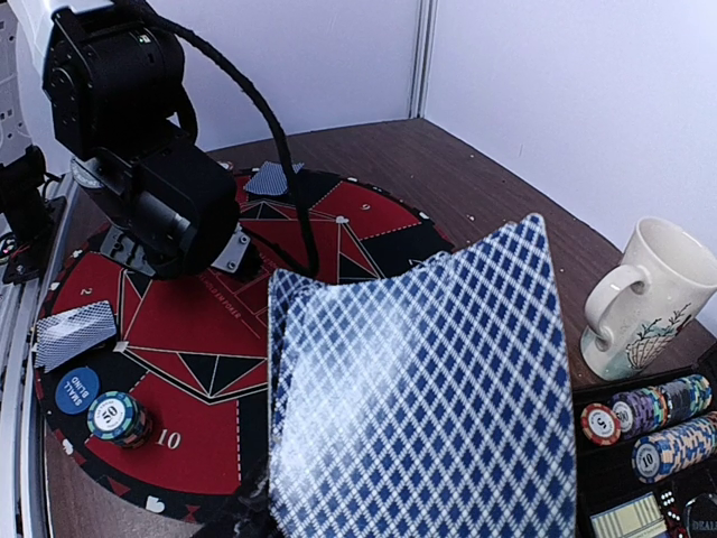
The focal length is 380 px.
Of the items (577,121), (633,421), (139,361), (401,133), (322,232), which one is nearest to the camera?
(633,421)

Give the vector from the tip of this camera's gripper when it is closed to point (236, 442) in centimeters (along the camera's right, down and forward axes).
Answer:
(-9.4, 7.4, 15.5)

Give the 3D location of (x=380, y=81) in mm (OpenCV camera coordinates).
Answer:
(37, -397, 753)

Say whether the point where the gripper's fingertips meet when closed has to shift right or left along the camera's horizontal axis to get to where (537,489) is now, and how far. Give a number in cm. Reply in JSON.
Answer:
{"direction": "right", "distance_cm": 2.6}

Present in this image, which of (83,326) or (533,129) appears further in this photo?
(533,129)

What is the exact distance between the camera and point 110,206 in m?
0.220

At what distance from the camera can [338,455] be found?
68 mm

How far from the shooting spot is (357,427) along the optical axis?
0.070m

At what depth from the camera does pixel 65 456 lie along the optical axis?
0.696ft

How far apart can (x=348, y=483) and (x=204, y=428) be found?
0.774ft

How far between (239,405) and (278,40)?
2.035ft

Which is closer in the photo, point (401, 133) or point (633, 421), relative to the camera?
point (633, 421)

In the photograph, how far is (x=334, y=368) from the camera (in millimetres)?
80

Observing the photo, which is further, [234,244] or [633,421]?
[234,244]

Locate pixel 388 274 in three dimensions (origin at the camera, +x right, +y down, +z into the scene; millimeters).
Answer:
(26, 8, 396)

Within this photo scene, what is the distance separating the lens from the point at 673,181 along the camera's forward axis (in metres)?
0.366

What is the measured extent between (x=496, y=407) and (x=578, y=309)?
37.9cm

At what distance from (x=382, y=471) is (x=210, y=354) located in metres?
0.278

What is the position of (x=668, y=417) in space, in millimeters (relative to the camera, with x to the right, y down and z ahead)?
(256, 127, 230)

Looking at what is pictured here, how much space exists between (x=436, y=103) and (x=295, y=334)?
78.6 centimetres

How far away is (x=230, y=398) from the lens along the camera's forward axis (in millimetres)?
275

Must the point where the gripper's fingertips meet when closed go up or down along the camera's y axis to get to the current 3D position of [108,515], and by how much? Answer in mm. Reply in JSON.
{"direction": "down", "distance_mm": 123}

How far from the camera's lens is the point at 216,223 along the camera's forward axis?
0.716 ft

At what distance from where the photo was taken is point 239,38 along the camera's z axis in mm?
567

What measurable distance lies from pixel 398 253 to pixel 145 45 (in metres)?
0.322

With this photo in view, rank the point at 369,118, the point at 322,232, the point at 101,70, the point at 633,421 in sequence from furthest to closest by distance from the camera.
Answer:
1. the point at 369,118
2. the point at 322,232
3. the point at 633,421
4. the point at 101,70

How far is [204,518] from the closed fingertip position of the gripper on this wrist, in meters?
0.191
